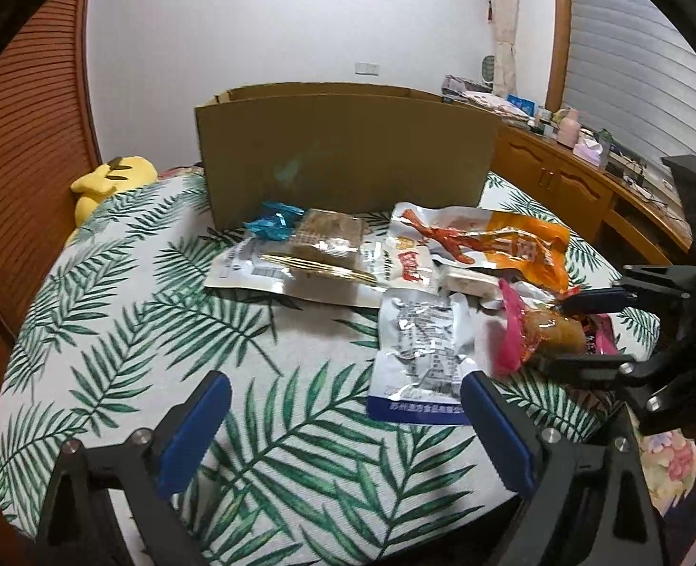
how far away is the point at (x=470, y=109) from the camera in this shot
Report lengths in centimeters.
Somewhere near 23.7 cm.

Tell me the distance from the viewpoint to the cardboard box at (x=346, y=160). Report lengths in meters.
Estimated at 0.249 m.

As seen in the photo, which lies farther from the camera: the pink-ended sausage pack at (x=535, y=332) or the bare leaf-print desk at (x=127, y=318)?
The bare leaf-print desk sits farther back.

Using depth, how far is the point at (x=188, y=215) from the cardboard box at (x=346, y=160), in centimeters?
18.4 cm or so.

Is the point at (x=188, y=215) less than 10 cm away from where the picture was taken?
No.

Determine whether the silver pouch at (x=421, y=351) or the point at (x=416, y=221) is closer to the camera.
The silver pouch at (x=421, y=351) is closest.

